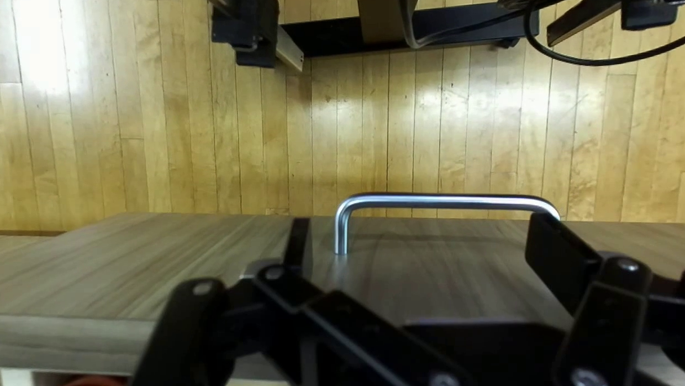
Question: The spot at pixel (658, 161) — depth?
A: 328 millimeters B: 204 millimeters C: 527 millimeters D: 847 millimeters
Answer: D: 847 millimeters

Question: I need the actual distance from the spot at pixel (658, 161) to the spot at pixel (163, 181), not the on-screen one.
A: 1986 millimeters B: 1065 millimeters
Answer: B: 1065 millimeters

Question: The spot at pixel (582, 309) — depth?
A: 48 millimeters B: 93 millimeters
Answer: B: 93 millimeters

